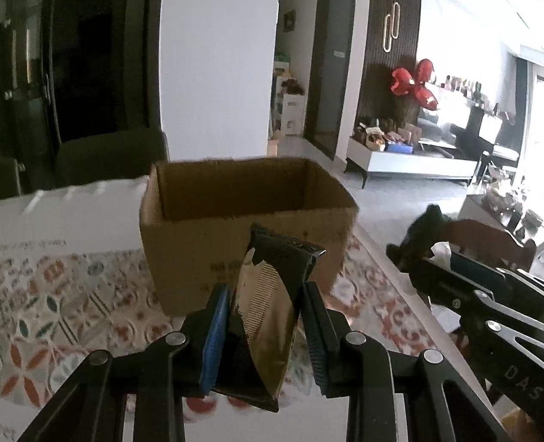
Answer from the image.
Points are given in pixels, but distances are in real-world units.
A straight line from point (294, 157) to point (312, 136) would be 328.3 cm long.
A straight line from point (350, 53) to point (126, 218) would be 260.1 cm long.
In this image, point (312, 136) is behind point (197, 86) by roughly 227.0 cm.
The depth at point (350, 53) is 215.1 cm.
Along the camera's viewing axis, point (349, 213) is 27.1 cm out.
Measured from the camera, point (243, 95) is 127.4 cm away.
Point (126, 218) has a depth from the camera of 47.2 cm.
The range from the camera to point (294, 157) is 37.8 cm.
